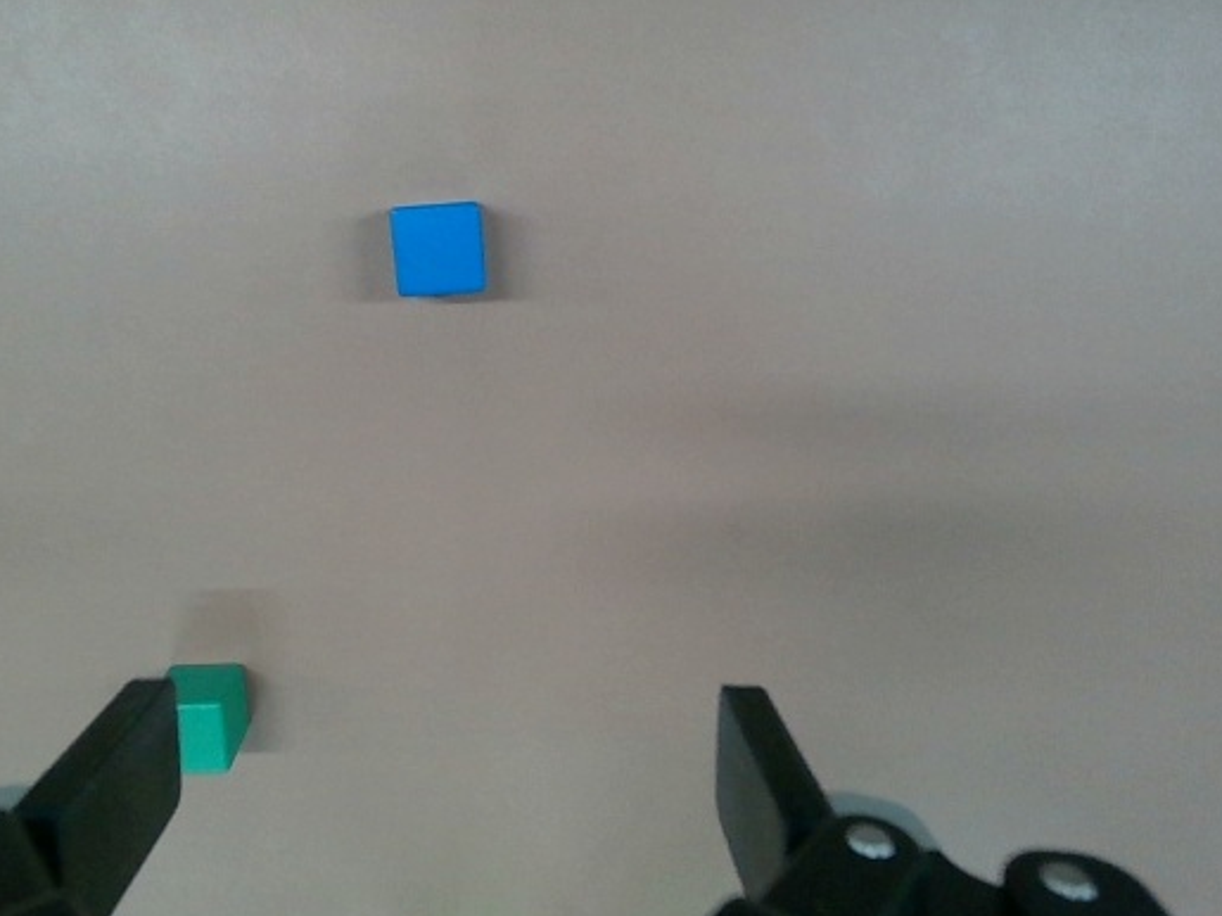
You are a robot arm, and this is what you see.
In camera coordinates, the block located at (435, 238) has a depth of 51.2 cm.
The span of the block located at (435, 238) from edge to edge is 4.9 cm.
